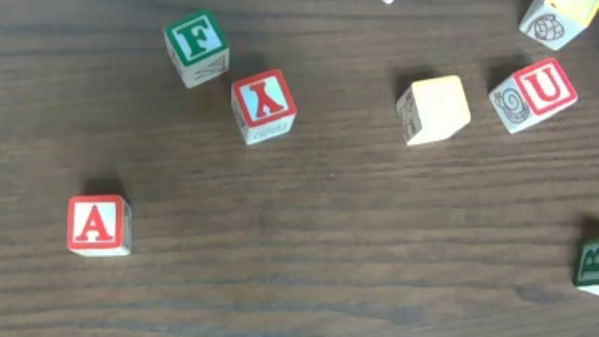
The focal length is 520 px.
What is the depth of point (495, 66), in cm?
34.0
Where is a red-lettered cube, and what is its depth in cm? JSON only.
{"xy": [100, 236], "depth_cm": 28.6}
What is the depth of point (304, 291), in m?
0.31
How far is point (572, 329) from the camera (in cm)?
31.0
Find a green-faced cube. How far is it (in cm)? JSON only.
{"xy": [196, 39], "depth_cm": 30.8}
